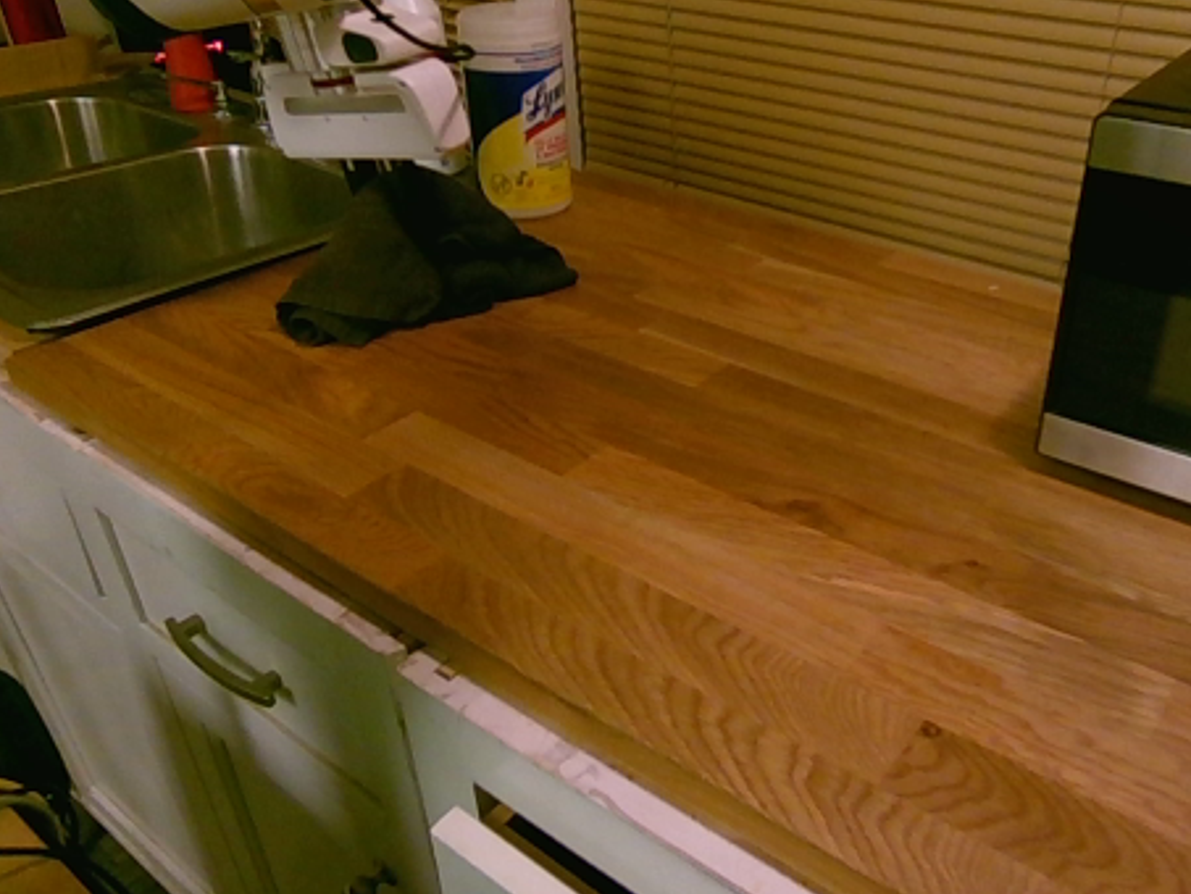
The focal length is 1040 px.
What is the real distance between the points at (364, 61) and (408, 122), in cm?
5.5
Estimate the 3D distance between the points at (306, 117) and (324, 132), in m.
0.022
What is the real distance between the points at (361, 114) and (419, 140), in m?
0.062
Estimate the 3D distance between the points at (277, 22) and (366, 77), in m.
0.080
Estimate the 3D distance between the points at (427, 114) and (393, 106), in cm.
4.0
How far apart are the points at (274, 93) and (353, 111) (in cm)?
9.2
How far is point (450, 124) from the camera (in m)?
0.835
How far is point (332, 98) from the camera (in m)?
0.863
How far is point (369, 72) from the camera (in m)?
0.811
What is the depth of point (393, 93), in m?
0.827
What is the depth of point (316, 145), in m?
0.898
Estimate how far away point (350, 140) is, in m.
0.874
